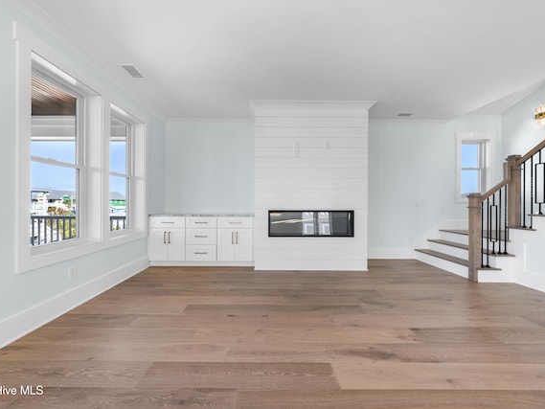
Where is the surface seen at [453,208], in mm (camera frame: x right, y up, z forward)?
(3451, -74, 5826)

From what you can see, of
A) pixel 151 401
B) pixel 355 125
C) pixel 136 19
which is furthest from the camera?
pixel 355 125

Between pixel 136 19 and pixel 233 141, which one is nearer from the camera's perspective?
pixel 136 19

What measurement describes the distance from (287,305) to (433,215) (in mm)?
4065

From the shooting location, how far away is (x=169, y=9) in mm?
2389

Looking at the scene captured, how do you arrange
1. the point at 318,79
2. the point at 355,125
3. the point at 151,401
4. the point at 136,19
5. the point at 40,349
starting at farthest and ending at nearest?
the point at 355,125, the point at 318,79, the point at 136,19, the point at 40,349, the point at 151,401

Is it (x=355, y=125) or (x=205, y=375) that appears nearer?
(x=205, y=375)

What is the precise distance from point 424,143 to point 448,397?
16.8 feet

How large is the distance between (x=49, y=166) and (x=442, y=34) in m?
3.91

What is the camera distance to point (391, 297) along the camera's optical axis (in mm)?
3370

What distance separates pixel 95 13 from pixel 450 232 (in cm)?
590

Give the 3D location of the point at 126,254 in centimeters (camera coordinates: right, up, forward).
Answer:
(-205, -70, 413)

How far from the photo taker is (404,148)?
5.78 meters

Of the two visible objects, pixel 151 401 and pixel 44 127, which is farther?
pixel 44 127

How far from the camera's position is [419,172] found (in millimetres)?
5796

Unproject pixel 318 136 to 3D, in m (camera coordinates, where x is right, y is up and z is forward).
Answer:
(0.72, 1.08, 4.76)

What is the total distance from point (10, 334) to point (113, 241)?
165cm

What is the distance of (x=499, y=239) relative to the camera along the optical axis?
420 centimetres

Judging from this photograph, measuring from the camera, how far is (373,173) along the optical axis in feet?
18.9

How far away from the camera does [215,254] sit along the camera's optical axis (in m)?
4.91

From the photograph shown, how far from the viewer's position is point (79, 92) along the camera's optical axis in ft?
10.6

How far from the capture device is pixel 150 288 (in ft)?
11.8

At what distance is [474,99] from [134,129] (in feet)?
17.0
